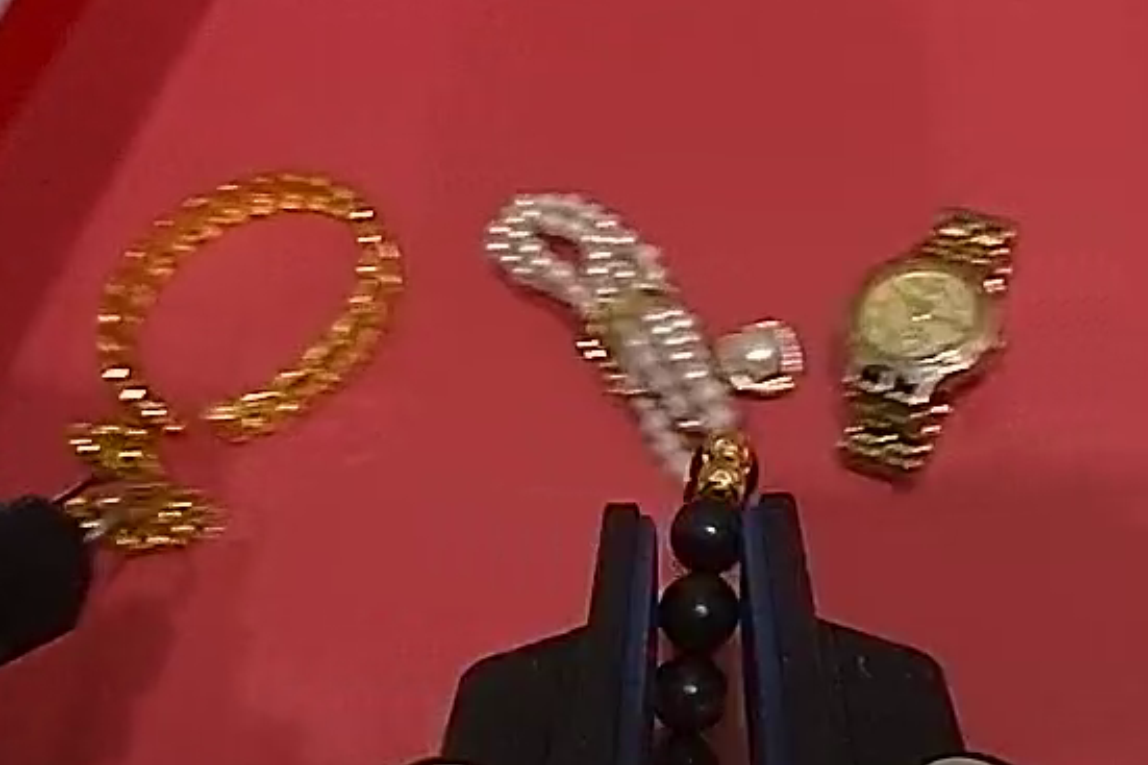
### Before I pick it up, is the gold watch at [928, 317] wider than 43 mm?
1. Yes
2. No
2

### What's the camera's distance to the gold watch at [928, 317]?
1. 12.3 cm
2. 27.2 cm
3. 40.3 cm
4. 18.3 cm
4

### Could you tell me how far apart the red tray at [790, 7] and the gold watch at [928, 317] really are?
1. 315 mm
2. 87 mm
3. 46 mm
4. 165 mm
2

